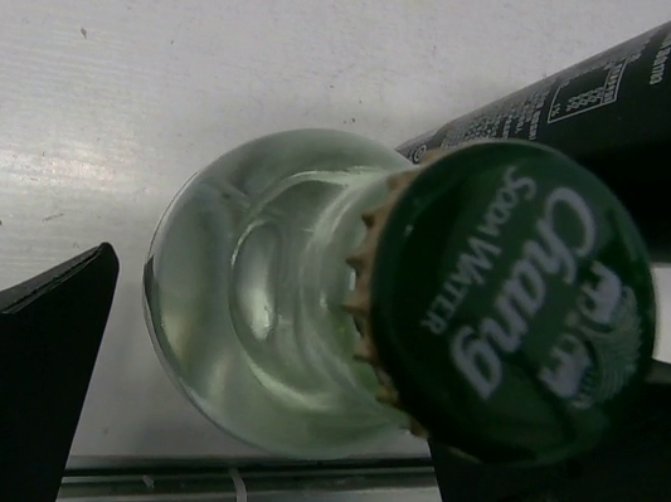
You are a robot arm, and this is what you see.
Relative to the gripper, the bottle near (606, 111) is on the right.
